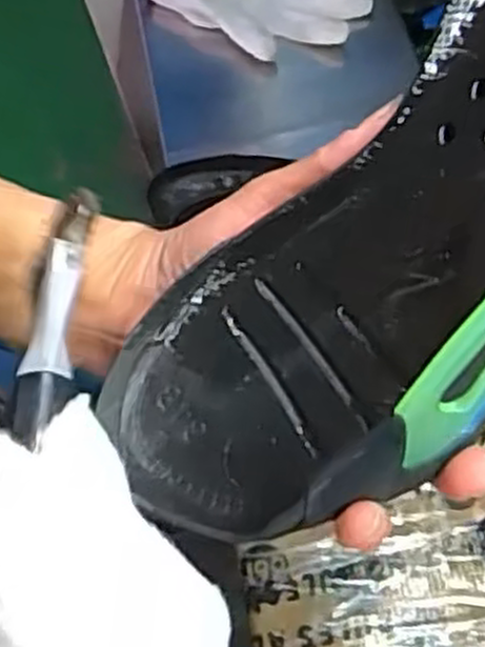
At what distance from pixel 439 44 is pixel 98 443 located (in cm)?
14.6

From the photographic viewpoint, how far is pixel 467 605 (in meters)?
0.539

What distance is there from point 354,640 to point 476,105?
15.70 inches

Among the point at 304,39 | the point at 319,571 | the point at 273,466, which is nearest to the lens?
the point at 273,466

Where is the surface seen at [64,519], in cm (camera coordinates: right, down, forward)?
(-3.9, 4.2, 19.5)

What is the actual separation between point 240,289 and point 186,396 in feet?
0.127

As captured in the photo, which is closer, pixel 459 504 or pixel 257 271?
pixel 257 271

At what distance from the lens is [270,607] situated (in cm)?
54.5

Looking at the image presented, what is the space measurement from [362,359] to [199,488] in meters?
0.065

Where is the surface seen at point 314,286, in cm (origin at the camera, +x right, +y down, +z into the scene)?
(2.4, -1.3, 26.7)

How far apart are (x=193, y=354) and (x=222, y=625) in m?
0.090

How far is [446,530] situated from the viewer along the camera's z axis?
1.826 ft

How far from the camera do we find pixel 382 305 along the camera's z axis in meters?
0.253

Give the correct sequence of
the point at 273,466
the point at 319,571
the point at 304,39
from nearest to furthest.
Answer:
the point at 273,466, the point at 319,571, the point at 304,39

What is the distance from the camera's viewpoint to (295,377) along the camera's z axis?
0.871 ft

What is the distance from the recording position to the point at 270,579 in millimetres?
554

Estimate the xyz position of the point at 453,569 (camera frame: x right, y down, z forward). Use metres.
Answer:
(0.137, 0.155, 0.548)

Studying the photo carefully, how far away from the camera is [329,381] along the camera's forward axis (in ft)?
0.849

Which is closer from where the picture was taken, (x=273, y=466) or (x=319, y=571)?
(x=273, y=466)

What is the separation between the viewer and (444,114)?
0.236m

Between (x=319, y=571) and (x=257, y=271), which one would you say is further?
(x=319, y=571)

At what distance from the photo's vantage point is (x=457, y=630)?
0.535 m
